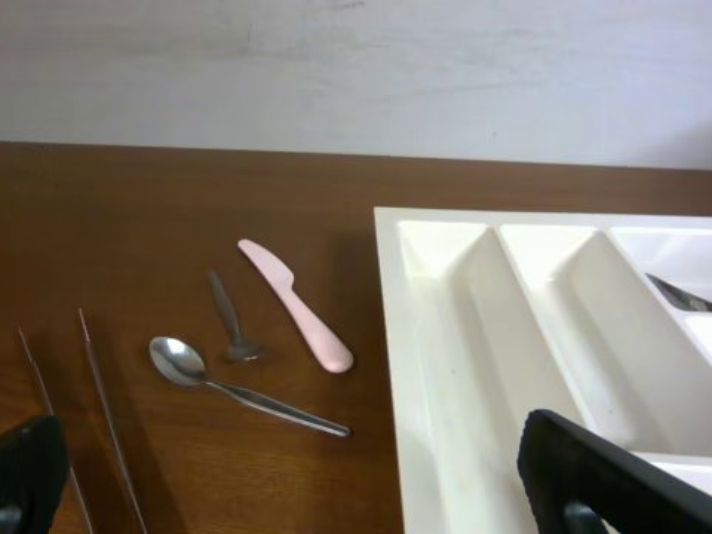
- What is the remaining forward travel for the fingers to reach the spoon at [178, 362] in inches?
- About 7.7 inches
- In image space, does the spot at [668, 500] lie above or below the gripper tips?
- Below
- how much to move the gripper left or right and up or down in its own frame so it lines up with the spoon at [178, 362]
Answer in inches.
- Left by 3.2 inches, down by 5.1 inches
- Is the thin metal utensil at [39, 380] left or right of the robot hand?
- Left
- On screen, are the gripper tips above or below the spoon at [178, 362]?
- Below
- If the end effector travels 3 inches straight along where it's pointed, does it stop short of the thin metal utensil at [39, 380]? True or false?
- True
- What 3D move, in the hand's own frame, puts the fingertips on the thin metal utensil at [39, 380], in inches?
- Left by 6.7 inches, down by 5.3 inches, forward by 7.1 inches
